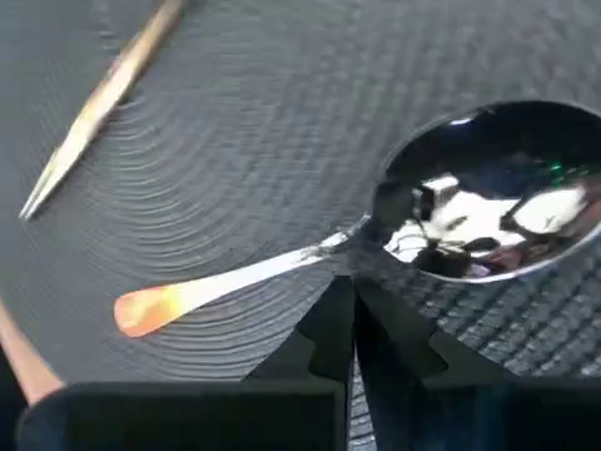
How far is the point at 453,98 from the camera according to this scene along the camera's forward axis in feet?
0.278

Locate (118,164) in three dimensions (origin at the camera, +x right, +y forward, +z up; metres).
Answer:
(-0.070, 0.159, 0.023)

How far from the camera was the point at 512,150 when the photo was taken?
0.080m

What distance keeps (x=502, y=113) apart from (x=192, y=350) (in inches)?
4.81

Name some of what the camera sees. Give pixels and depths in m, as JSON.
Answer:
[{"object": "spoon", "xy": [471, 226], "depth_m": 0.086}]

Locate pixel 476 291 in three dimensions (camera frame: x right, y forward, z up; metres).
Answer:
(0.039, 0.088, -0.015)

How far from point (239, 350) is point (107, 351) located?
0.266ft

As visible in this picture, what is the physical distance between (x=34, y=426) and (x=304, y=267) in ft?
0.266

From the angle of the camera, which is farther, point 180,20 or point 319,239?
point 180,20

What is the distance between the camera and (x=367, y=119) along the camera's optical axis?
0.096 meters

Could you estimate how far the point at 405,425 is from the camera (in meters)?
0.065

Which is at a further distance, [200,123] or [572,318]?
[200,123]

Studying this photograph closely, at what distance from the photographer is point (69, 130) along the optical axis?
6.82 inches

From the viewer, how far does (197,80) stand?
0.130m

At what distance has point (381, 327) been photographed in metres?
0.076

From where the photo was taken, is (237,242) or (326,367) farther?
(237,242)

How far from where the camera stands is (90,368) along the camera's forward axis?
0.191m

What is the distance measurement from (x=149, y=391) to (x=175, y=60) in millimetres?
123
